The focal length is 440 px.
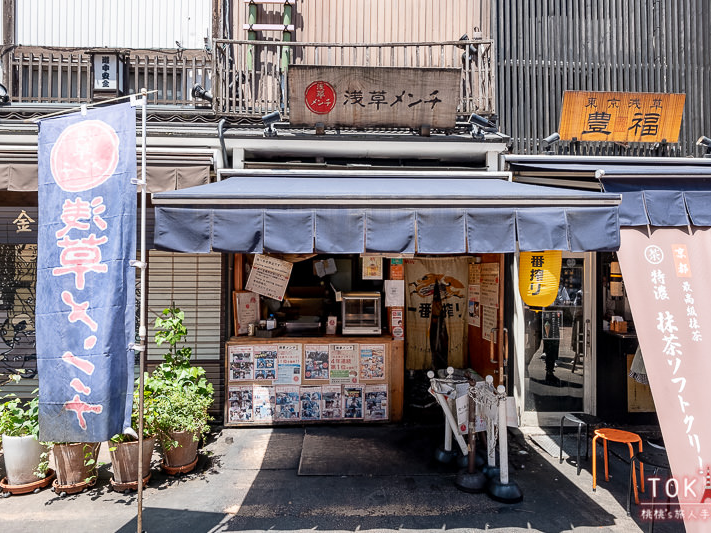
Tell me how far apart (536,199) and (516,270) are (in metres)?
2.97

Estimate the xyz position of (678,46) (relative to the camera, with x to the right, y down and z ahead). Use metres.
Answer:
(5.78, -3.93, 7.82)

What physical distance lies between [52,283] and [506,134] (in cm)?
699

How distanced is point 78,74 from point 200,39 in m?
2.01

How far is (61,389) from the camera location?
374 cm

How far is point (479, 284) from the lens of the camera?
7588 mm

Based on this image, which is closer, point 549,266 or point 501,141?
point 549,266

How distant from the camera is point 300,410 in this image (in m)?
6.88

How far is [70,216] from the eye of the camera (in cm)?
382

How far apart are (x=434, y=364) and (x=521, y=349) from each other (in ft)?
5.30

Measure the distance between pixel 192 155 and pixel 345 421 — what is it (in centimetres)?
452

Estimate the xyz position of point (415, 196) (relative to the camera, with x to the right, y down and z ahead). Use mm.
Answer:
(594, -689, 4329)

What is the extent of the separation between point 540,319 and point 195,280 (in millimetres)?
5677

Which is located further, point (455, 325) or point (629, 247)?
point (455, 325)

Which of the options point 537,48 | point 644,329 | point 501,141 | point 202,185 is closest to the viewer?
point 644,329

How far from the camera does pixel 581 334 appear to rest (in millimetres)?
7266

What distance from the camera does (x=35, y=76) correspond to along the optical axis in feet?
23.8

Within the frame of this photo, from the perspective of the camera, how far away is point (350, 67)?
6157 mm

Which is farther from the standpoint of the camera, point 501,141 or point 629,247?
point 501,141

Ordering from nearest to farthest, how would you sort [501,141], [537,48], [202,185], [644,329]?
[644,329] → [202,185] → [501,141] → [537,48]

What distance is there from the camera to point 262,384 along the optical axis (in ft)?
22.5

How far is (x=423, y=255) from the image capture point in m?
7.78

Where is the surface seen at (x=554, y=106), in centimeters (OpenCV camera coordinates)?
(353, -283, 777)
